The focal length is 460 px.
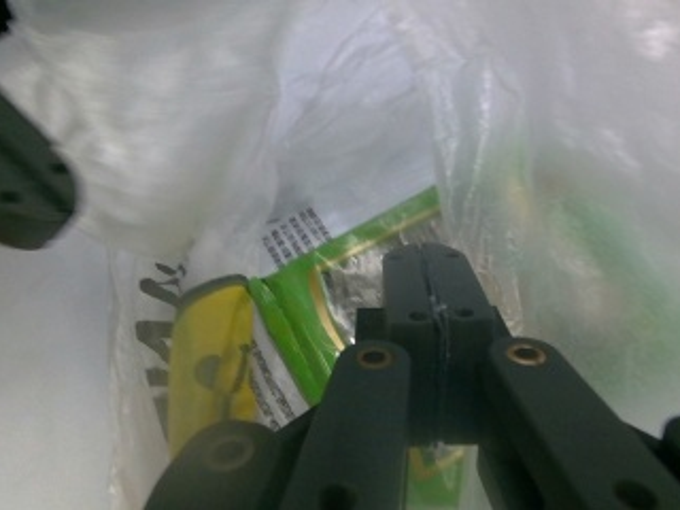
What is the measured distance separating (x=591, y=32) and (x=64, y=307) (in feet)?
1.017

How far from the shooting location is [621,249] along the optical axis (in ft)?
0.610

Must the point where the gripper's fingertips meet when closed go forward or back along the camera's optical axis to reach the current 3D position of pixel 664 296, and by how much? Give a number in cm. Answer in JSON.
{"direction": "forward", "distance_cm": 6.1}

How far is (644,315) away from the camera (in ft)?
0.553

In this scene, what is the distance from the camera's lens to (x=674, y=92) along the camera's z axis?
8.61 inches

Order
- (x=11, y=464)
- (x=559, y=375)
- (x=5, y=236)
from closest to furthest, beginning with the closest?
(x=559, y=375) < (x=5, y=236) < (x=11, y=464)

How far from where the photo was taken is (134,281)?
21.8 cm

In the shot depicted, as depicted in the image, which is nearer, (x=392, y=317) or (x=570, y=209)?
(x=392, y=317)

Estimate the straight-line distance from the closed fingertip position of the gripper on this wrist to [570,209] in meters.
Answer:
0.125

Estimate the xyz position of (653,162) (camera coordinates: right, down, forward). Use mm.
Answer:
(148, -44, 204)

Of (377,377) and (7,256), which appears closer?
(377,377)

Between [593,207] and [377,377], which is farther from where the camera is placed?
[593,207]

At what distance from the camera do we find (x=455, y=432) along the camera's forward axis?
7.7cm

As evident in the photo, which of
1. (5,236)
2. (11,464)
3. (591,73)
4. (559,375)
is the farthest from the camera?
(591,73)

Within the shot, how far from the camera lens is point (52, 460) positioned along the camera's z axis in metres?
0.196

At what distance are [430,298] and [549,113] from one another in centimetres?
18.2

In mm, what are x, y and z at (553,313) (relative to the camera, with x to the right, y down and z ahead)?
(85, 23, 177)

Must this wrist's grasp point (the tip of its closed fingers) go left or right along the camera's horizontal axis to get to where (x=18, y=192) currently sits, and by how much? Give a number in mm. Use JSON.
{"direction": "left", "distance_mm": 99}

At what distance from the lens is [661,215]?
192 mm

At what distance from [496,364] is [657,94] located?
8.99 inches

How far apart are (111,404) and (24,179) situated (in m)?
0.112

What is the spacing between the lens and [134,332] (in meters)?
0.206

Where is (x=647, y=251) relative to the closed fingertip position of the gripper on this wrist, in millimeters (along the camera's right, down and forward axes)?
(111, -8, 73)

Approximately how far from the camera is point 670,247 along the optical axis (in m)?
0.184

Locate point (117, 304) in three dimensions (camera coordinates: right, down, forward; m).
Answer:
(-0.102, 0.023, 0.221)

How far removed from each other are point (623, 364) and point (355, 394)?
0.143 meters
